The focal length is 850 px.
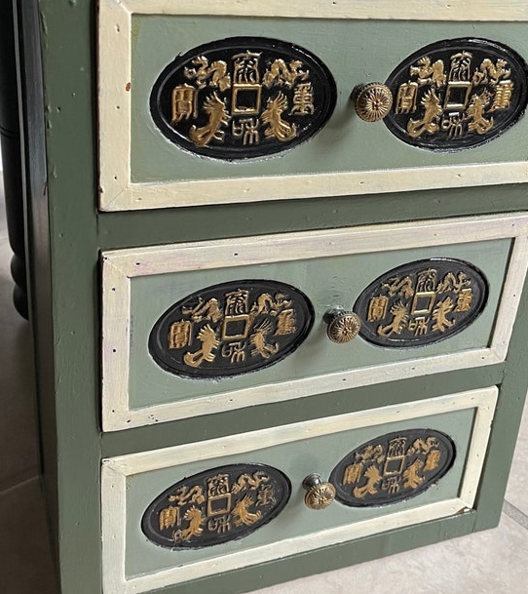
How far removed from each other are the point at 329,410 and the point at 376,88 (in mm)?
287

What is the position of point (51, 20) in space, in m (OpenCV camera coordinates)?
(-0.12, -0.16, 0.49)

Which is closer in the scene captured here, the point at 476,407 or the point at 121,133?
the point at 121,133

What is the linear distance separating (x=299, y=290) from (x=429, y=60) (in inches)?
7.6

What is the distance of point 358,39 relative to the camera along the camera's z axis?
56 centimetres

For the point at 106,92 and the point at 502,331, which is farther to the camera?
the point at 502,331

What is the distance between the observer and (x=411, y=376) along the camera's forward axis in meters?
0.74

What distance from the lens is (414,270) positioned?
684mm

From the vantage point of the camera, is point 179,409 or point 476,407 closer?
point 179,409

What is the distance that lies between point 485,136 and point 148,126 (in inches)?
10.3

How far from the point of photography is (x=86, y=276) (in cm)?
58

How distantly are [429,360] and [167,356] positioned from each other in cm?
24

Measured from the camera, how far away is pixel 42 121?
21.4 inches

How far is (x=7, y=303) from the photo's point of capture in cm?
121

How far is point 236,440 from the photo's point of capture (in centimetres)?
70

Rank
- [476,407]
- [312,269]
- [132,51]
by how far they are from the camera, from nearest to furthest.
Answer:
[132,51], [312,269], [476,407]

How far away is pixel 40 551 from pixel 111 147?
46 centimetres

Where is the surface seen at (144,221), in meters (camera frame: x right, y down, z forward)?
(-0.08, -0.05, 0.57)

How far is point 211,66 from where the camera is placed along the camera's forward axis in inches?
20.9

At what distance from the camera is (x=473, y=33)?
59 centimetres

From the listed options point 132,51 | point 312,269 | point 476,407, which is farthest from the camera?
point 476,407

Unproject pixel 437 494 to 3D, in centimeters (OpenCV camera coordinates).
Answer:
(17, 19, 83)

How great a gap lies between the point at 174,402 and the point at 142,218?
0.16 metres
